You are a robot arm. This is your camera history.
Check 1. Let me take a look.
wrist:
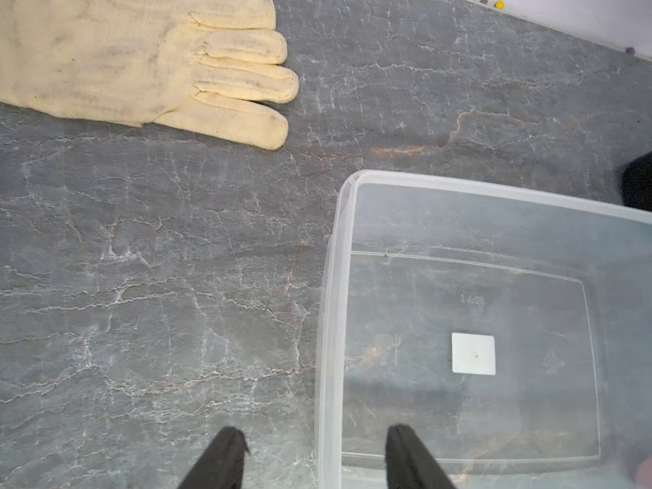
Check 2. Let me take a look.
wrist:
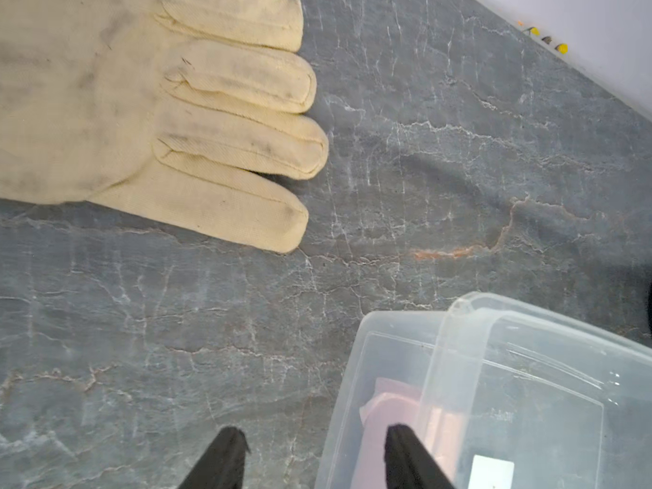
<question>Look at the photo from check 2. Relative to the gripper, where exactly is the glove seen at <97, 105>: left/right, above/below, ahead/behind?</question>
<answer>Move the gripper 0.096 m left, 0.083 m up and 0.097 m forward.</answer>
